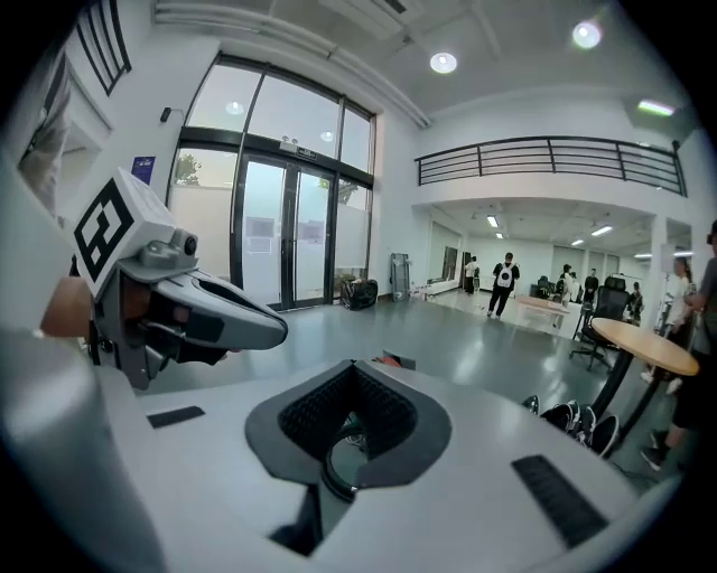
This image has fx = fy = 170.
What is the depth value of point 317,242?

About 299 cm.

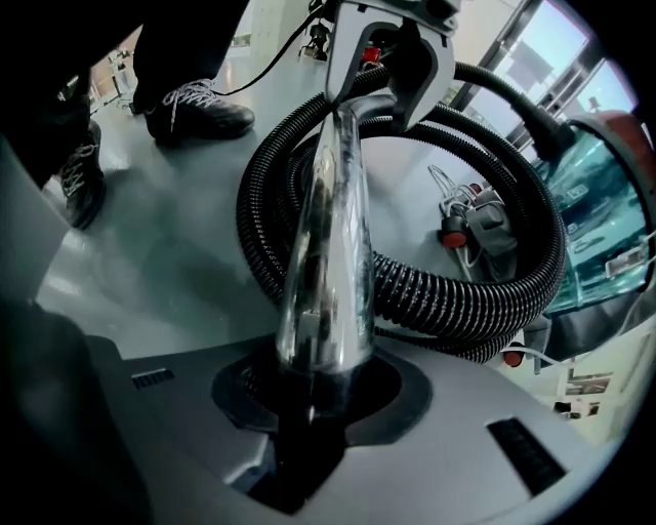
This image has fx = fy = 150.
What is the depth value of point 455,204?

About 27 cm.

